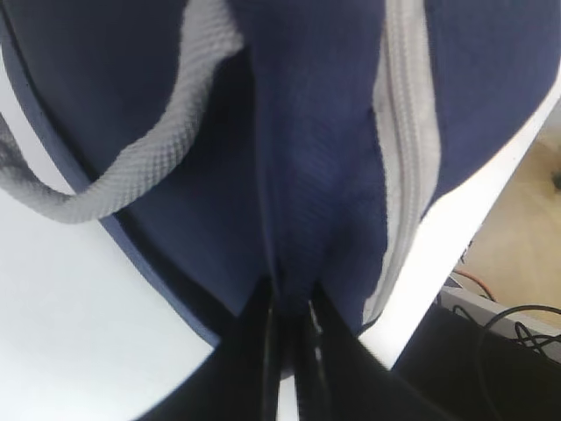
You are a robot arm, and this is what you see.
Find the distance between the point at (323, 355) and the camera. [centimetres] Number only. 7.9
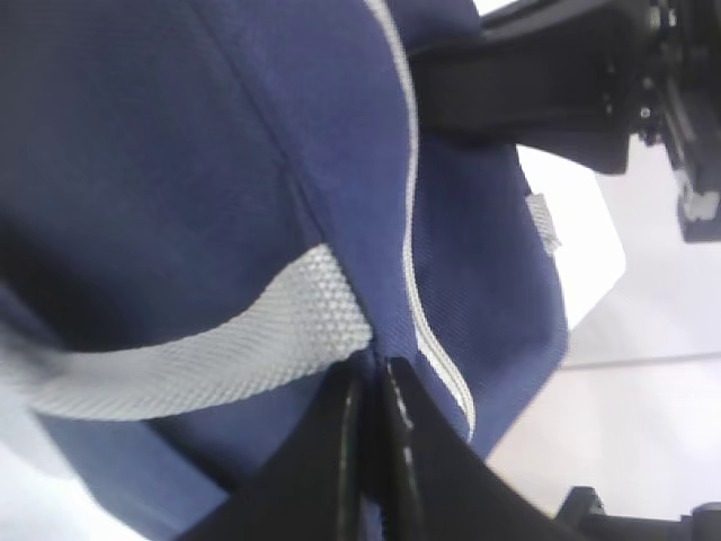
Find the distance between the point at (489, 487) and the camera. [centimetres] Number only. 7.2
